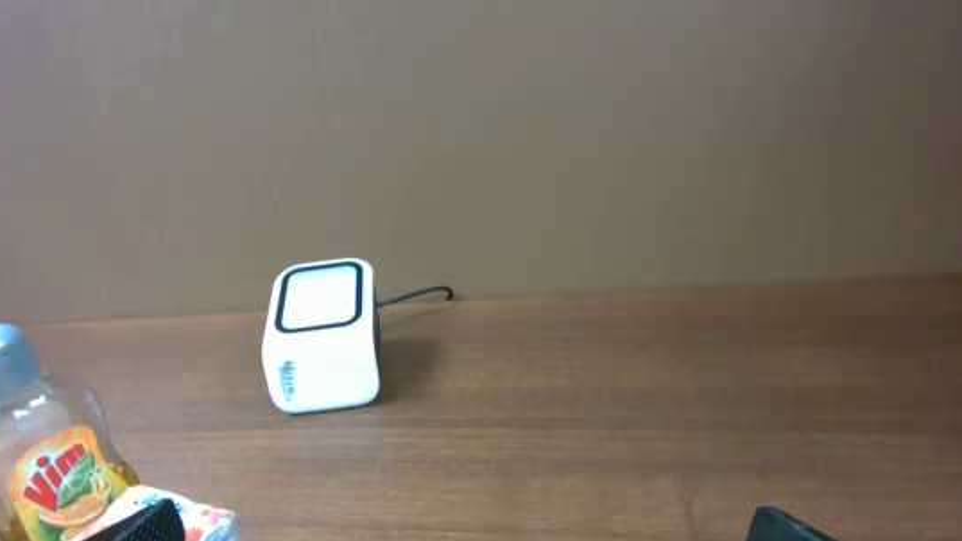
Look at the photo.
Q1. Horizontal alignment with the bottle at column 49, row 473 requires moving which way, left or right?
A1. Left.

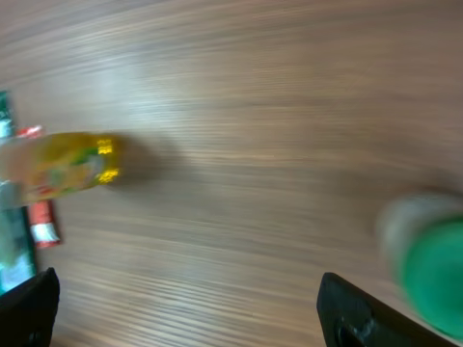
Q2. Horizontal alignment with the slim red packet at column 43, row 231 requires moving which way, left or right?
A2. Left.

